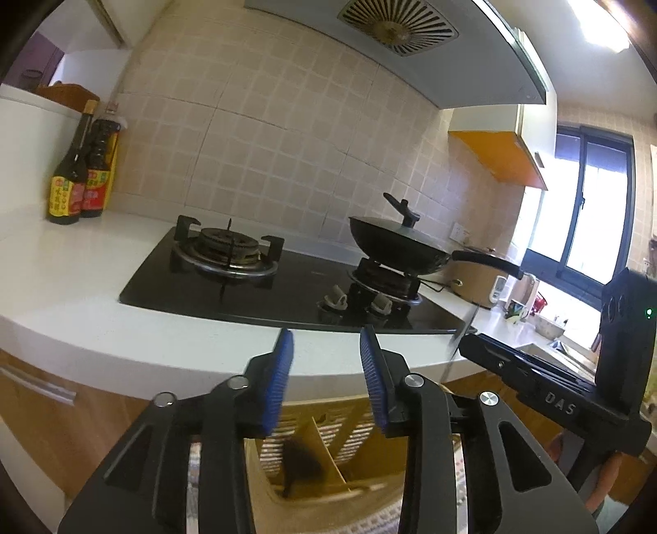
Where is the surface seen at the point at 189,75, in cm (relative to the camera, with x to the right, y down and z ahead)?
(-40.7, -57.5, 48.3)

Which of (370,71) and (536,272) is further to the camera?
(536,272)

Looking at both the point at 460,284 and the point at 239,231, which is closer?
the point at 239,231

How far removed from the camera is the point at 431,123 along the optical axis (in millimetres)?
870

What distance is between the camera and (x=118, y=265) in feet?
0.930

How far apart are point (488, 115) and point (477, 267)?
67.1cm

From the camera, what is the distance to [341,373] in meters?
0.258

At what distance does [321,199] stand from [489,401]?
0.803m

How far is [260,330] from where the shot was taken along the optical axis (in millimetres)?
287

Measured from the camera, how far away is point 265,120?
64.1 centimetres

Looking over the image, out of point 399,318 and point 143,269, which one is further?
point 399,318

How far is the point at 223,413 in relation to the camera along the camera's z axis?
62mm

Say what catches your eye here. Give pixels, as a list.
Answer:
- dark utensil (297,464)

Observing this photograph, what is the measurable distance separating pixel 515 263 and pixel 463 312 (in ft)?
2.617

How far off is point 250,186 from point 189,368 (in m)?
0.629

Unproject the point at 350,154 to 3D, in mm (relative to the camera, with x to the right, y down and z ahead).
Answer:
(76, -400, 793)

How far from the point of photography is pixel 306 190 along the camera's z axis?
2.551 feet

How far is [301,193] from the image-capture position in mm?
777
